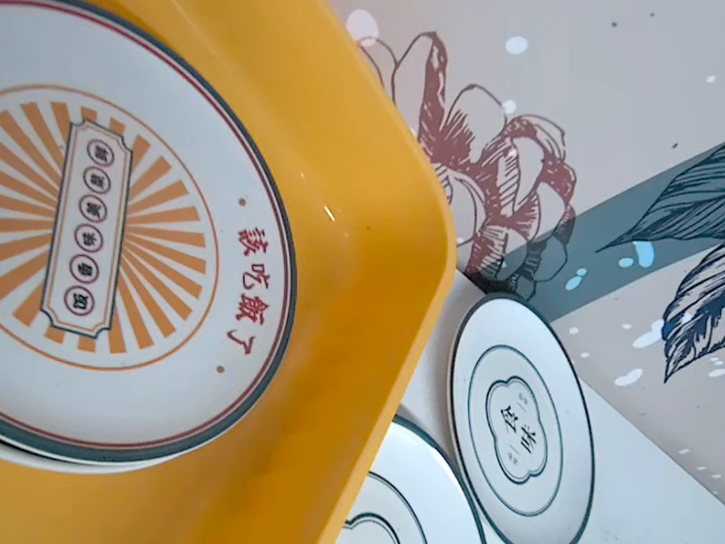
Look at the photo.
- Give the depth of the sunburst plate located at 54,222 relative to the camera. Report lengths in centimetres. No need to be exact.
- 26 cm
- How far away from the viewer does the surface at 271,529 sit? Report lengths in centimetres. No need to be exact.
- 25 cm
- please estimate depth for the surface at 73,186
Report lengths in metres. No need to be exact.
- 0.27 m
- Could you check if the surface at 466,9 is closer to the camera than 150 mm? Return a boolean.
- false
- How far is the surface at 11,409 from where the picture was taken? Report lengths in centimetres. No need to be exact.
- 22 cm
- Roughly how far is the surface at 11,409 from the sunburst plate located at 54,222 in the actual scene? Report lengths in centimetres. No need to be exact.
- 7 cm
